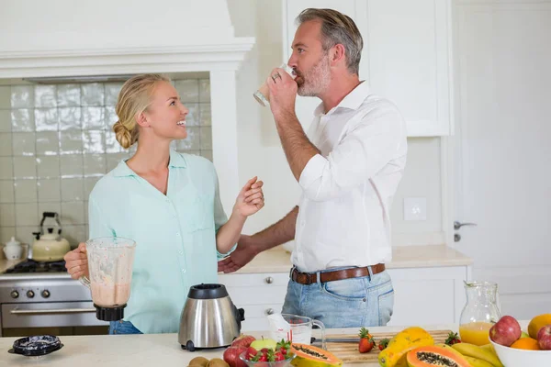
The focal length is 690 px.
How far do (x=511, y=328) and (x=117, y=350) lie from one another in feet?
3.40

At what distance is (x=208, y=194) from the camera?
2.36m

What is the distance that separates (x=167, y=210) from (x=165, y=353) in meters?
0.55

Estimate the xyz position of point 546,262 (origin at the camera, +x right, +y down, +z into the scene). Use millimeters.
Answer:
(1659, 486, 4195)

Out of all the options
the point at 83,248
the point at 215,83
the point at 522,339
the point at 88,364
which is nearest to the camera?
the point at 522,339

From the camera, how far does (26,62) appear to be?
3.43 m

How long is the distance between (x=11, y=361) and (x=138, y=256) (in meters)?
0.54

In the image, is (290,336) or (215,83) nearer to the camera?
(290,336)

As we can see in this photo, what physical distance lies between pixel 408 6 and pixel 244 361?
8.17 ft

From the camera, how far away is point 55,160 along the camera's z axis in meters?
4.03

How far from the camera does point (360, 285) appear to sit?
2148mm

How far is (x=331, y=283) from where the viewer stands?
85.0 inches

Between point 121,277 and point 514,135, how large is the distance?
2.98 metres

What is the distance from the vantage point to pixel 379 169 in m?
2.09

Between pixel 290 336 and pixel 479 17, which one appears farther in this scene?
pixel 479 17

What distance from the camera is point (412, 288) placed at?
3.42 metres

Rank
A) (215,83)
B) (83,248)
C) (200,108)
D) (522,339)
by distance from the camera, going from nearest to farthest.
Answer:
(522,339)
(83,248)
(215,83)
(200,108)

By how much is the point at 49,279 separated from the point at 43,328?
0.31 metres

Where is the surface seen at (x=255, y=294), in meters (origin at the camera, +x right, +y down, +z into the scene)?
(-0.10, 0.55, 3.39)

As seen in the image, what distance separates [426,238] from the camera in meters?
4.01

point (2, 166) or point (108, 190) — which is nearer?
point (108, 190)

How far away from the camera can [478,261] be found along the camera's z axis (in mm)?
4160

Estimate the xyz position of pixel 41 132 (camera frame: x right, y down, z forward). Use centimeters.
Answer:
(-137, -30, 402)
